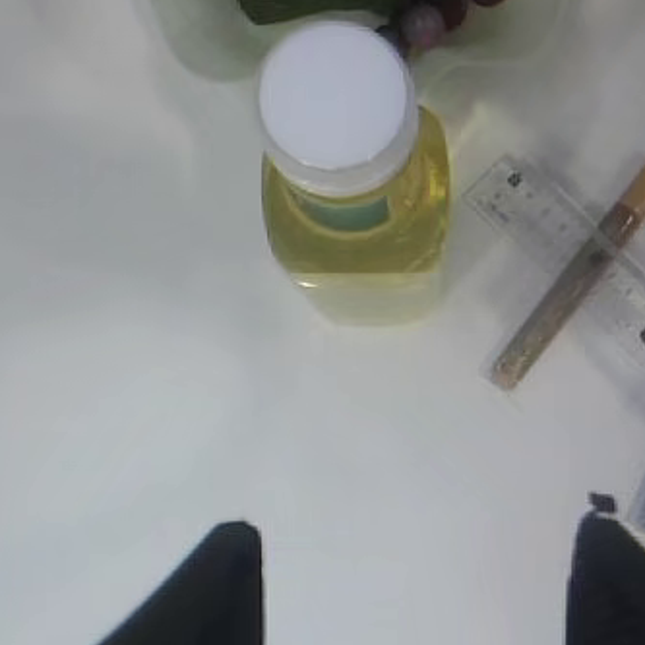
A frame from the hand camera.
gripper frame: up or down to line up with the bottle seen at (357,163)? Move the gripper up.
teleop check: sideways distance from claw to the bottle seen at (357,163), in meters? Should be 0.014m to the left.
